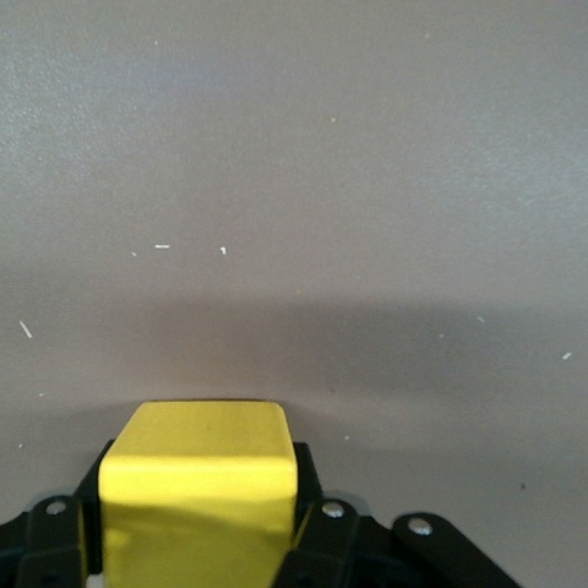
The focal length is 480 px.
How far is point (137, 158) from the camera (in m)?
0.154
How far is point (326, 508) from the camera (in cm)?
11.5
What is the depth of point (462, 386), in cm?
17.2
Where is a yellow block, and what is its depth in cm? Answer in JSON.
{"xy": [199, 474], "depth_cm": 11.8}
